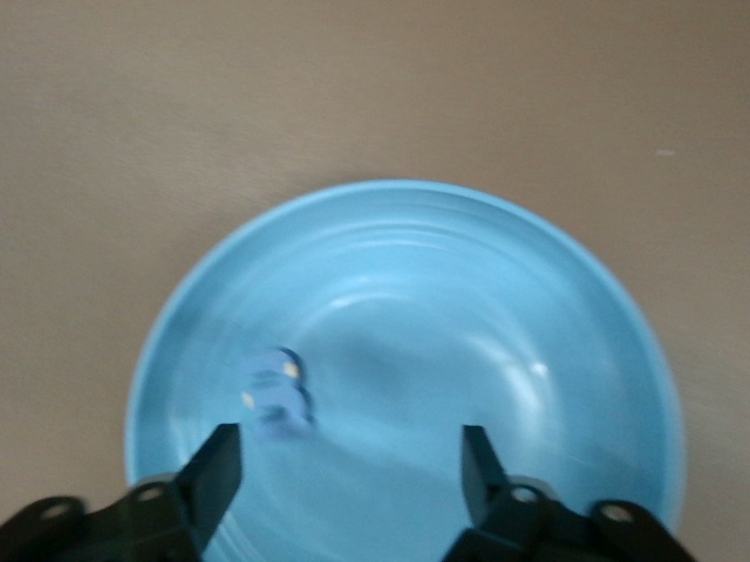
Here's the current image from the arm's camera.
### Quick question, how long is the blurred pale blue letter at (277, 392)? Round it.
About 0.04m

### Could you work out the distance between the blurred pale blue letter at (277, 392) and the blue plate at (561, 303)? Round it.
About 0.12m

